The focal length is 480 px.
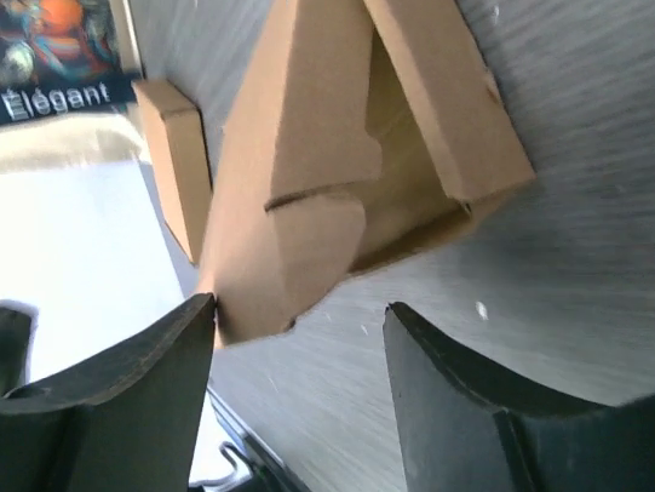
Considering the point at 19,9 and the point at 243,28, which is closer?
the point at 243,28

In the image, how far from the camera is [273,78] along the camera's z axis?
123 mm

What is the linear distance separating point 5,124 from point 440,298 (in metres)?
0.41

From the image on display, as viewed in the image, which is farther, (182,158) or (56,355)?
(56,355)

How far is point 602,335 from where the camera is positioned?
0.378 feet

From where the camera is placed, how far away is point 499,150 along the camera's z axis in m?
0.11

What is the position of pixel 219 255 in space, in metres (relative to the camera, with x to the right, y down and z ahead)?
(-0.034, 0.003, 0.149)

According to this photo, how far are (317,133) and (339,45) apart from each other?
0.02m

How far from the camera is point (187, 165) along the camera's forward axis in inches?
13.39

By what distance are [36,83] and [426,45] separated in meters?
0.40

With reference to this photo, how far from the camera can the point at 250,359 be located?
43.3cm

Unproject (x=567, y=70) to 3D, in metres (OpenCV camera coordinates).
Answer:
(0.051, -0.037, 0.103)

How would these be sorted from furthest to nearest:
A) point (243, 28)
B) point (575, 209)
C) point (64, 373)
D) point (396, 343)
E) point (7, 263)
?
1. point (7, 263)
2. point (243, 28)
3. point (396, 343)
4. point (575, 209)
5. point (64, 373)

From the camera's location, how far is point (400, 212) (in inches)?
5.54

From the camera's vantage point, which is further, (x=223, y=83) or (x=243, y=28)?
(x=223, y=83)

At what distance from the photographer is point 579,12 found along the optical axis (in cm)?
9.7

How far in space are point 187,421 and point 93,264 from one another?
62.9 centimetres

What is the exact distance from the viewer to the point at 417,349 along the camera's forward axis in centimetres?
10.8

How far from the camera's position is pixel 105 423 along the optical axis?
69mm

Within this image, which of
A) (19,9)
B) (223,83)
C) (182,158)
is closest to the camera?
(223,83)

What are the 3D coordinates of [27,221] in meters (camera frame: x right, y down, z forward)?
(-0.414, -0.034, 0.631)

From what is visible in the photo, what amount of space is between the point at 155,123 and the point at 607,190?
30.9cm

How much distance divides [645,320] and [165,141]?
304 mm
